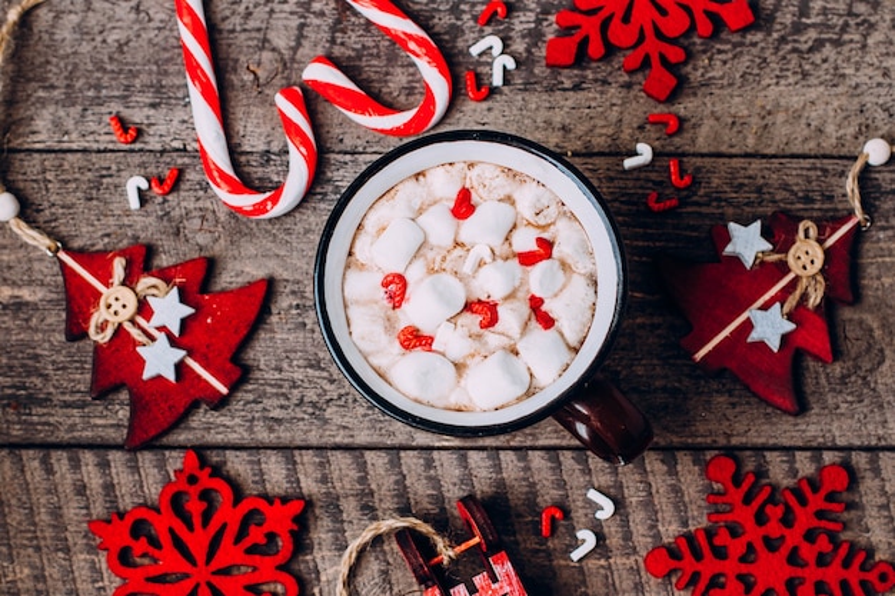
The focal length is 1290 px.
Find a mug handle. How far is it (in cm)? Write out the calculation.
Pixel: (605, 422)
Opposite edges: (571, 398), (645, 449)
Size in pixels = sqrt((645 - 571)^2 + (449 - 398)^2) = 90 px
True size: about 2.6 cm
Distance from the camera = focal length * true size / size in pixels = 1290 * 2.6 / 90 = 37.3 cm
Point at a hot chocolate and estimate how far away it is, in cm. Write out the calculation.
Pixel: (471, 287)
Opposite edges: (345, 302), (594, 270)
Size in pixels = sqrt((594 - 345)^2 + (302 - 270)^2) = 251 px
True size: about 7.2 cm
Distance from the camera = focal length * true size / size in pixels = 1290 * 7.2 / 251 = 37.0 cm
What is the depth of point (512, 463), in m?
0.42
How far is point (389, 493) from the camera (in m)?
0.42
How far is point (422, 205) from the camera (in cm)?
38.1
